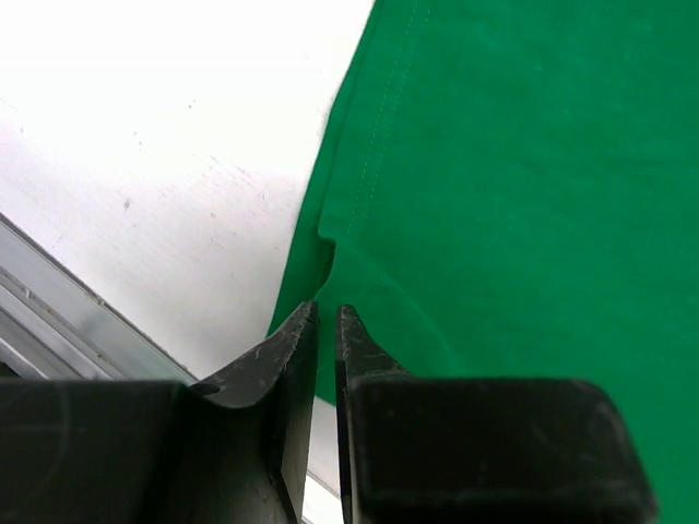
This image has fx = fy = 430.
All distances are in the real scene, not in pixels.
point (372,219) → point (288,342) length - 9.6 cm.
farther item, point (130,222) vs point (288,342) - Point (130,222).
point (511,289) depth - 18.2 cm.
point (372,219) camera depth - 18.9 cm.
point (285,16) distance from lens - 19.2 cm.
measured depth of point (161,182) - 20.4 cm.
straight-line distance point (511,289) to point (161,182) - 16.8 cm.
